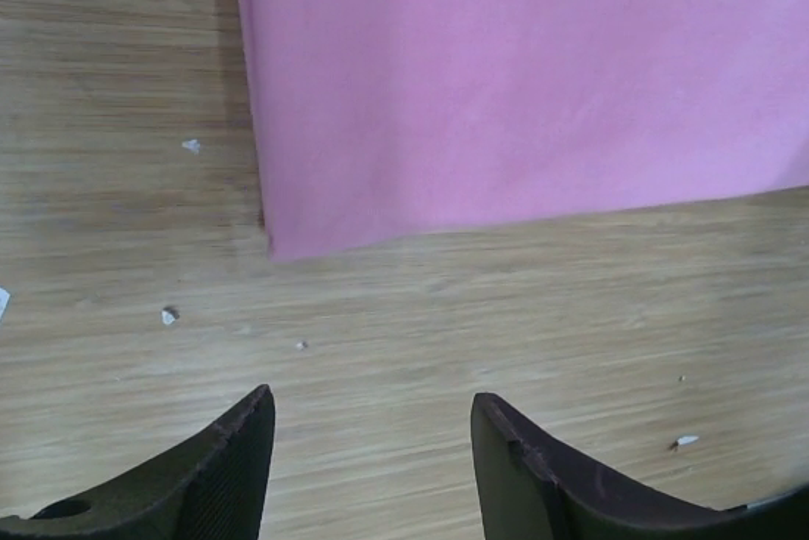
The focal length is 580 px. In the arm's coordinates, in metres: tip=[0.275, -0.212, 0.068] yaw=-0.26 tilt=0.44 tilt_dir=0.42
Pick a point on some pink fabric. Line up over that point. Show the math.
Pink fabric: pixel (425, 102)
Spot straight below the gripper: (320, 295)
Error right in the picture ≈ 0.026 m
Error up in the picture ≈ 0.064 m
Picture right, in the arm's axes = (cos(yaw), sin(yaw)) = (cos(-0.26), sin(-0.26)) = (0.966, -0.257)
Picture up, in the arm's axes = (-sin(yaw), cos(yaw)) = (0.257, 0.966)
Move = error right × picture right + error up × picture up = 0.026 × (0.966, -0.257) + 0.064 × (0.257, 0.966) = (0.042, 0.055) m
Target = tip + move = (0.275, -0.212) + (0.042, 0.055) = (0.317, -0.157) m
Distance to move = √(0.042² + 0.055²) = 0.069 m
Lined up before moving (within 0.02 m)? 0.069 ≥ 0.02, so no
